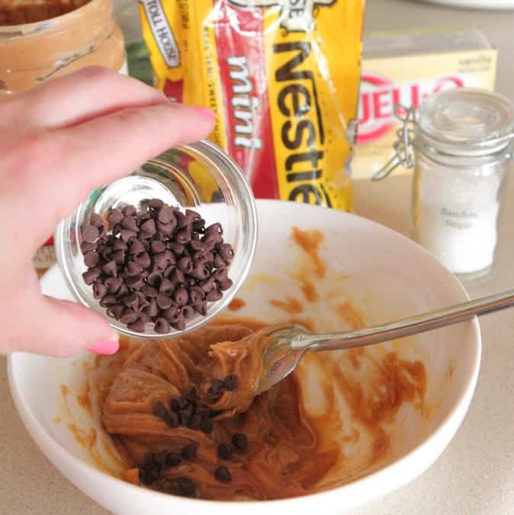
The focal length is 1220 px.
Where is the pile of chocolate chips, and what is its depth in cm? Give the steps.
Pixel: (155, 265)
Endpoints: (85, 256), (226, 273)
Size in the image = √((226 − 85)² + (273 − 256)²) = 142 px
Actual size ≈ 6.0 cm
Depth = focal length × actual size / size in the image = 1220 × 6.0 / 142 = 51.5 cm
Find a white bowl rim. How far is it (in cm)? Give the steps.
Pixel: (308, 497)
Endpoints: (53, 463), (476, 383)
Size in the image = √((476 − 53)² + (463 − 383)²) = 430 px
Actual size ≈ 16.3 cm
Depth = focal length × actual size / size in the image = 1220 × 16.3 / 430 = 46.2 cm
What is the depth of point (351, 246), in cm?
57.3
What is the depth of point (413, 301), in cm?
54.9
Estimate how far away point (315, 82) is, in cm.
62.3
